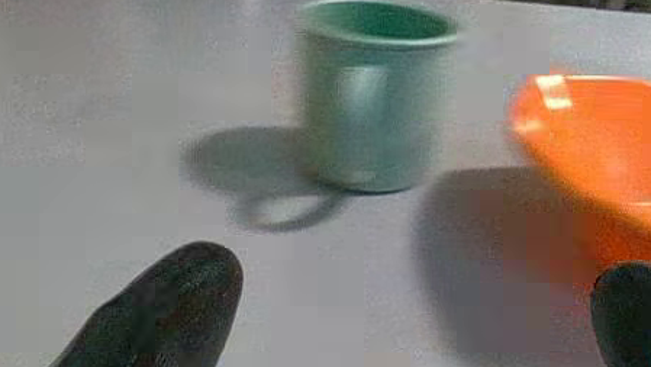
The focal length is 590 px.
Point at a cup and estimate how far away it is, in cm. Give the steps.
Pixel: (371, 87)
Endpoints: (302, 92), (438, 100)
Size in the image = sqrt((438 - 302)**2 + (100 - 92)**2) = 136 px
Physical size ~ 7.0 cm
Depth = focal length * physical size / size in the image = 590 * 7.0 / 136 = 30.4 cm
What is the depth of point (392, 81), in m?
0.28
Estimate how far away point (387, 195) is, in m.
0.32
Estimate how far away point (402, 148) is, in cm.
30.7
